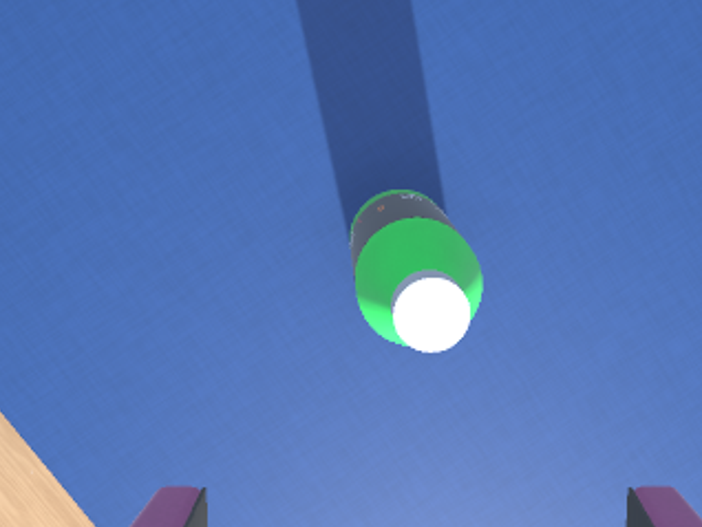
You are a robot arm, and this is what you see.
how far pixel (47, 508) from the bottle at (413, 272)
101.0 centimeters
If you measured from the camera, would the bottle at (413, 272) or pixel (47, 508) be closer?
The bottle at (413, 272)
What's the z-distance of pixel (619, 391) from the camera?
51.1 centimeters
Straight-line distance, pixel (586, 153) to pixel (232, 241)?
20.0 centimeters
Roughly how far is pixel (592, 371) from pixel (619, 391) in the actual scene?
2.1 centimeters
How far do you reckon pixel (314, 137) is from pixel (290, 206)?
4.0 centimeters
